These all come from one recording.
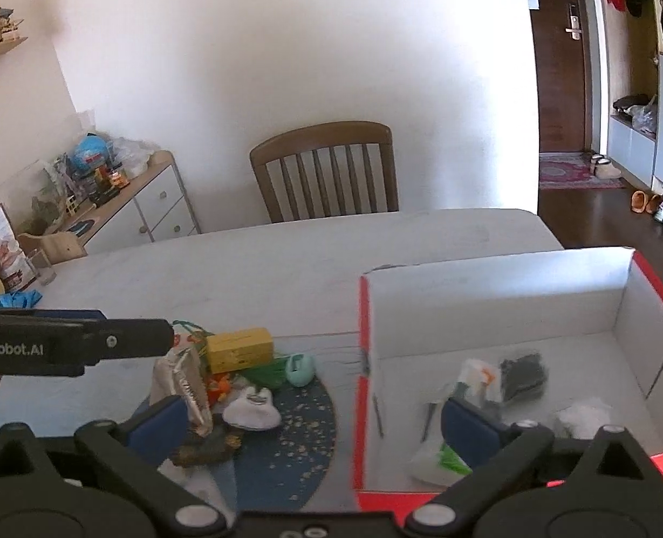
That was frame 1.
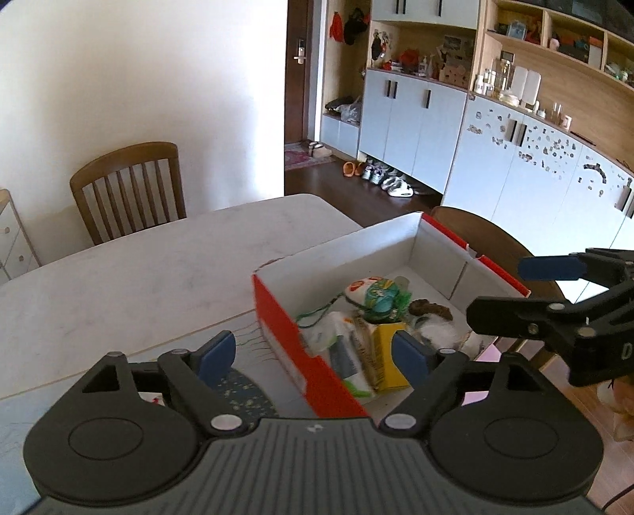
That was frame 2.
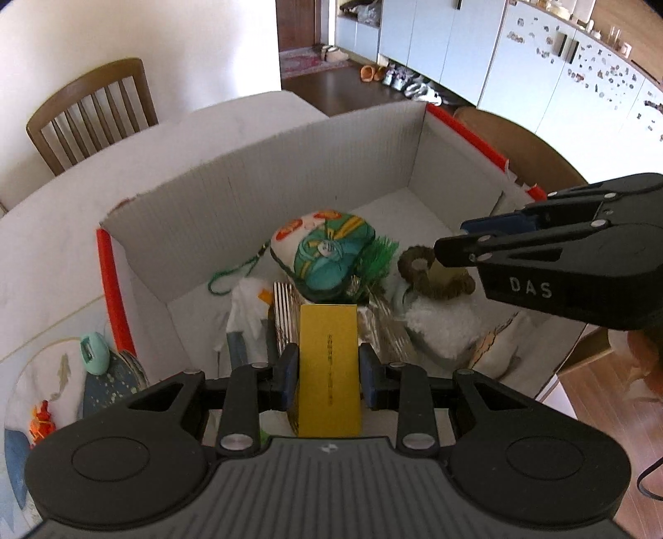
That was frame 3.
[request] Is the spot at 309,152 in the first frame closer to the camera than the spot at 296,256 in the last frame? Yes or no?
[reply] No
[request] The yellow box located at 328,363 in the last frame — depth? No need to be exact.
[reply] 14 cm
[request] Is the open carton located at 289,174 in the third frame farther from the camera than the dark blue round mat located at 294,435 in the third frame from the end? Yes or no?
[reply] No
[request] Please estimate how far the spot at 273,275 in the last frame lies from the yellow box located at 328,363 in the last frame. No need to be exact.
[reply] 9 cm
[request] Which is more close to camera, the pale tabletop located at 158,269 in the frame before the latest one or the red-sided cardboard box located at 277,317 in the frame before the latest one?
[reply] The red-sided cardboard box
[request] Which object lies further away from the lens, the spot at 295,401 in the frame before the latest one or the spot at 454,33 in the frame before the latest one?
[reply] The spot at 454,33 in the frame before the latest one
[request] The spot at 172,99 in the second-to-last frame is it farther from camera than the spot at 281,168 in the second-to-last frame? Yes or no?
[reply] No
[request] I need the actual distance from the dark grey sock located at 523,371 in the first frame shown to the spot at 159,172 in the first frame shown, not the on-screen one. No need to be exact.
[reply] 124 cm
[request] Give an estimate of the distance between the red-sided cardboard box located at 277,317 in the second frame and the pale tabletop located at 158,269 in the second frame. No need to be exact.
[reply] 28 cm
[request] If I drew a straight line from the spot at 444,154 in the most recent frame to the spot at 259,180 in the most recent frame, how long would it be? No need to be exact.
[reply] 16 cm
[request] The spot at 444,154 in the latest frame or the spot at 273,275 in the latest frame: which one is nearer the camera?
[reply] The spot at 273,275 in the latest frame
